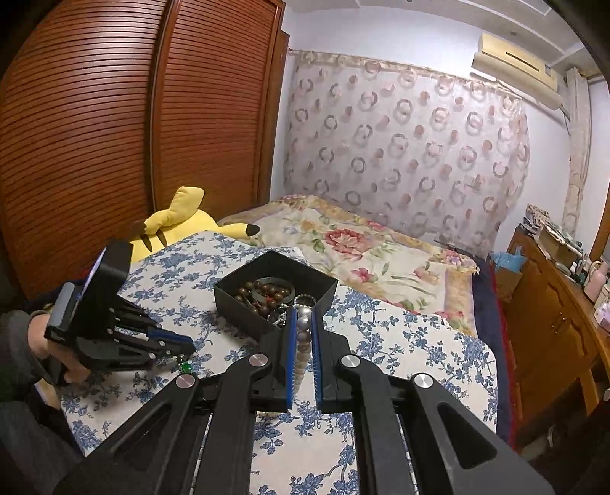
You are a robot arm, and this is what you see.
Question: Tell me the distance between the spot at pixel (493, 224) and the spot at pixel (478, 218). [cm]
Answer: It comes to 16.4 cm.

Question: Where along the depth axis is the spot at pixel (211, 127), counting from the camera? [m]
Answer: I'd say 0.938 m.

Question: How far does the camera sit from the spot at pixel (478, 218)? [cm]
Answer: Around 161.1 cm.

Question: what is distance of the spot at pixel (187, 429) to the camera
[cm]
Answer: About 4.9 cm.

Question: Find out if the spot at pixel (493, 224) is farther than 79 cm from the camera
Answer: Yes.

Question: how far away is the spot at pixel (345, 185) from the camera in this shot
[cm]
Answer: 213.1 cm, roughly.

